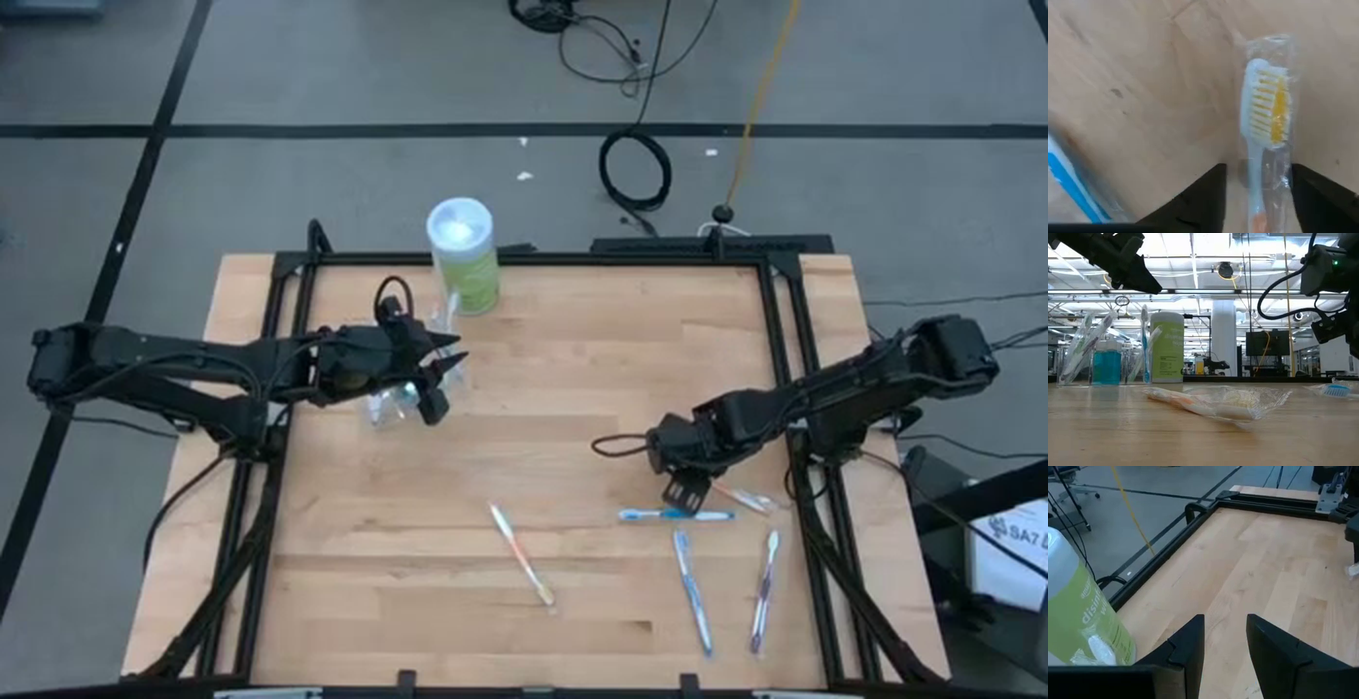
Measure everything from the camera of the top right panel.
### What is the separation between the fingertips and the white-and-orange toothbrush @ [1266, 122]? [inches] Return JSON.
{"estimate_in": 1.1}

